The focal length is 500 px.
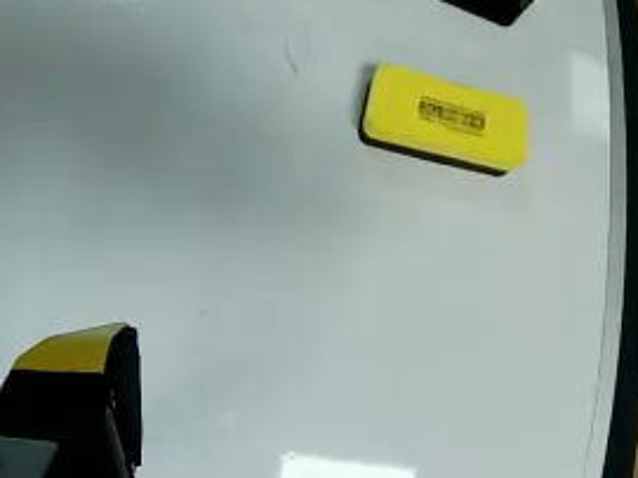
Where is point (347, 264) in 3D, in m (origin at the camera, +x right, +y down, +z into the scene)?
(0.017, 0.016, 0.302)

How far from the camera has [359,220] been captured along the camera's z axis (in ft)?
1.010

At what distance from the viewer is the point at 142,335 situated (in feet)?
0.912

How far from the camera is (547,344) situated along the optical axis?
309 mm

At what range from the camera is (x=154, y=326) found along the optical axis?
0.918 feet

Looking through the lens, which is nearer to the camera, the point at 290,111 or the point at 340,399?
the point at 340,399

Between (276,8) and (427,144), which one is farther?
(276,8)

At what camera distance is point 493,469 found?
0.289 m

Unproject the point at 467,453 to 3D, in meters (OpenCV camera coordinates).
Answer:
(0.086, 0.142, 0.290)

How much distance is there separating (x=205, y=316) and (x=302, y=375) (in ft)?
0.211

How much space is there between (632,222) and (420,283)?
18.6 centimetres

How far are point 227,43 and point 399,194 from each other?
6.07 inches

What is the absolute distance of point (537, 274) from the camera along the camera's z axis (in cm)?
31.8

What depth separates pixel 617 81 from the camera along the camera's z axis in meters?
0.361

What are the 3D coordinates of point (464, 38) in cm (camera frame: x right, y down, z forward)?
(11.0, -15.1, 34.4)

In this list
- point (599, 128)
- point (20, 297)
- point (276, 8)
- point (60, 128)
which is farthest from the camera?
point (599, 128)

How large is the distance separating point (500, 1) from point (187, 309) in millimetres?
320

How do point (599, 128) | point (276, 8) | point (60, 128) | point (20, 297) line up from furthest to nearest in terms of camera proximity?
1. point (599, 128)
2. point (276, 8)
3. point (60, 128)
4. point (20, 297)

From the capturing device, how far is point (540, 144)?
13.24 inches

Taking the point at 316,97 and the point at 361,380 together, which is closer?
the point at 361,380

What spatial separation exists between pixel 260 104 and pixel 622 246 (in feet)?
0.941

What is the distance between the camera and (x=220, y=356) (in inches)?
11.11
